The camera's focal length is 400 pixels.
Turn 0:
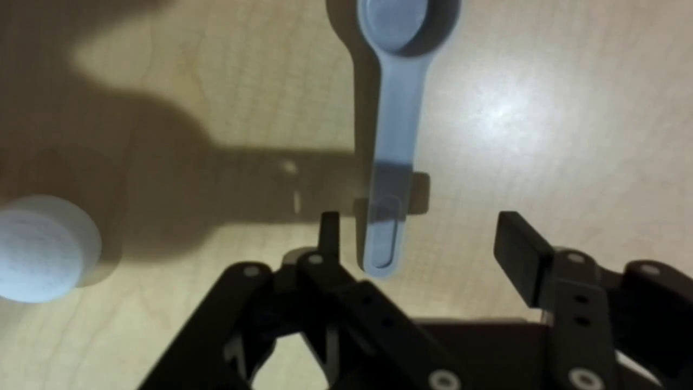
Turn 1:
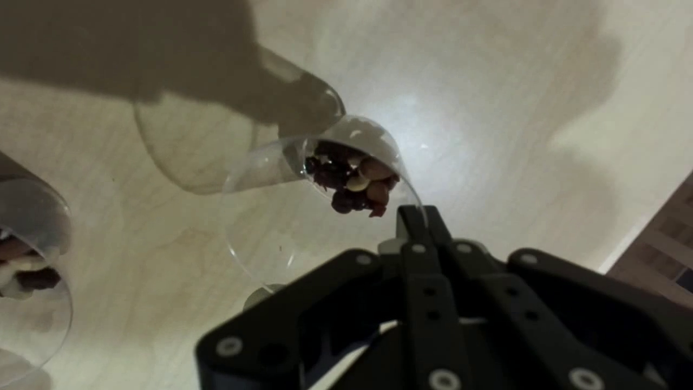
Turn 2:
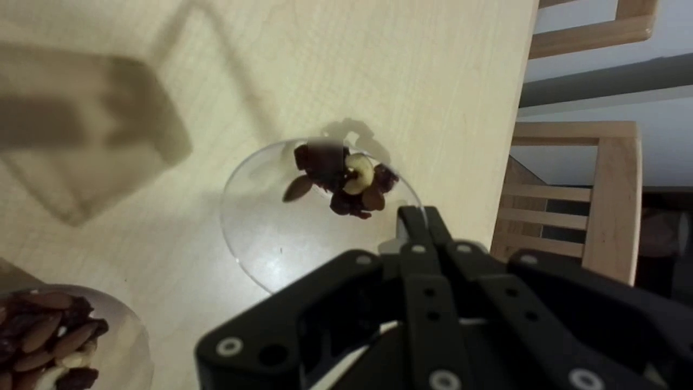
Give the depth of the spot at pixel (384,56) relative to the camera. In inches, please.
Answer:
15.2
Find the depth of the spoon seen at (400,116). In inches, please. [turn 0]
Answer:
6.7
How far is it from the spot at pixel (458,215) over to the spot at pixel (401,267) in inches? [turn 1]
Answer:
7.4
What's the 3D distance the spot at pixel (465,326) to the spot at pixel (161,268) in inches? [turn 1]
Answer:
8.1
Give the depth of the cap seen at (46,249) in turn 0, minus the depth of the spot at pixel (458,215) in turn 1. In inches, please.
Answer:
-5.1
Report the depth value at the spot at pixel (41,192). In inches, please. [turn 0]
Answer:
6.8
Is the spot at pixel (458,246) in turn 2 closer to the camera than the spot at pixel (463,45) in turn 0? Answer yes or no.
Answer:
yes
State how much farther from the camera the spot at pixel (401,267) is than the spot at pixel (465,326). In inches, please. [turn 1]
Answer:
0.9
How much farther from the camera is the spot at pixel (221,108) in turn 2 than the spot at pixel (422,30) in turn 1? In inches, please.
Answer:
2.3
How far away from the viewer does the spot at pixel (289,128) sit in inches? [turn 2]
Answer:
12.6
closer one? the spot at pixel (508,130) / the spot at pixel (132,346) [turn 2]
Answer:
spot at pixel (132,346)
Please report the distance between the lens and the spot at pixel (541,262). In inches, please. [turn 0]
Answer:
5.1
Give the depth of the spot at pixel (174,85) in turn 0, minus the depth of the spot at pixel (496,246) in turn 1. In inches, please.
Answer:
-6.1
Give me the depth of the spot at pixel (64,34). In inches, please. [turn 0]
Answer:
6.1
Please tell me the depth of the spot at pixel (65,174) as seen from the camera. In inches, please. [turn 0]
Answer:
6.7
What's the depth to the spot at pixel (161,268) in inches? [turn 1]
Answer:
9.5
